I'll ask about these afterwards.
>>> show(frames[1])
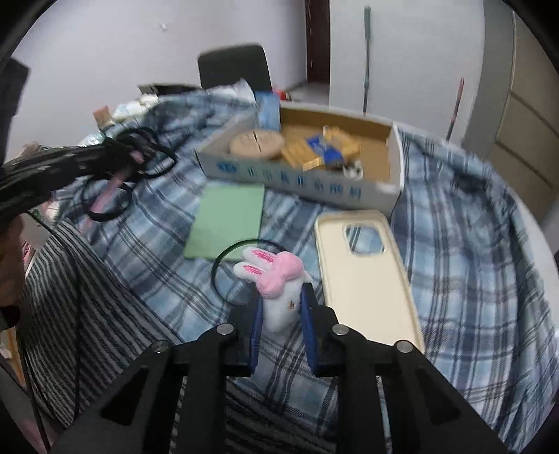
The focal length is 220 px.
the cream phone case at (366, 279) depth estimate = 16.4 cm
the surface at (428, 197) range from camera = 22.5 cm
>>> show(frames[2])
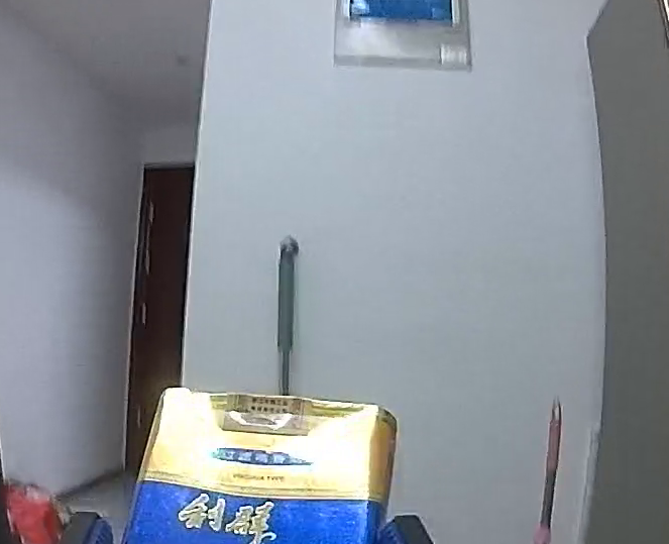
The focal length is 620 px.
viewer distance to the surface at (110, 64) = 316.7 cm
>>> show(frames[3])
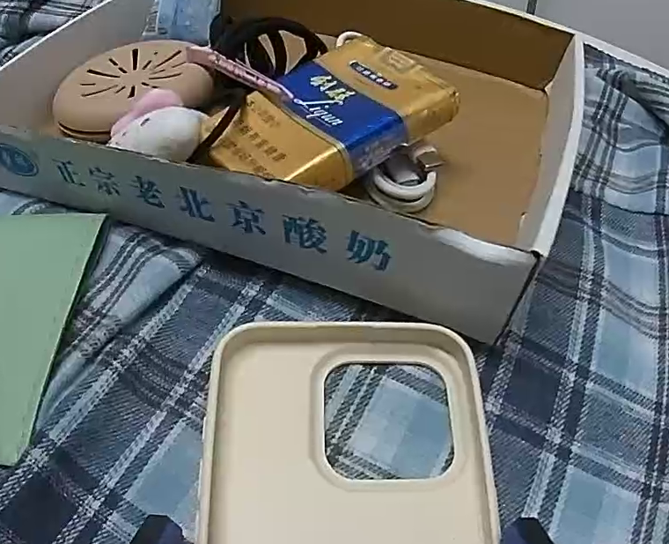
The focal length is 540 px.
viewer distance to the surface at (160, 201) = 16.7 cm
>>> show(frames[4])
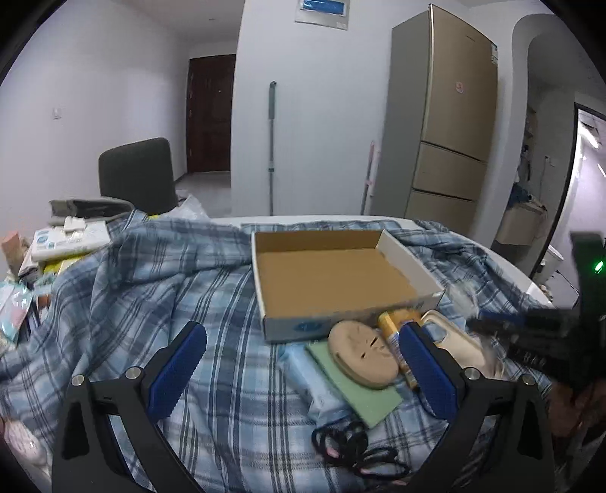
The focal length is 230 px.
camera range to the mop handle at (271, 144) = 126.0 cm
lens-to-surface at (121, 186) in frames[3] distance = 16.9 cm
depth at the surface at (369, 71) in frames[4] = 106.0 cm
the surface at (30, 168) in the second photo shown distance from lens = 278.5 cm
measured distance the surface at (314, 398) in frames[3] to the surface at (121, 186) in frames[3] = 9.5 cm
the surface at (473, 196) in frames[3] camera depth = 20.2 cm
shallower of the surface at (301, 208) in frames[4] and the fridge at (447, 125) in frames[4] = The fridge at (447, 125) in frames[4]
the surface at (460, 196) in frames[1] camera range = 22.7 cm
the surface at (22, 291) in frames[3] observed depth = 16.0 cm
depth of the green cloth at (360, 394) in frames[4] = 16.7 cm
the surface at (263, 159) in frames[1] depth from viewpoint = 26.7 cm
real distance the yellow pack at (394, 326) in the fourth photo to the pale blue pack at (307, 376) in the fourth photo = 11.7 cm
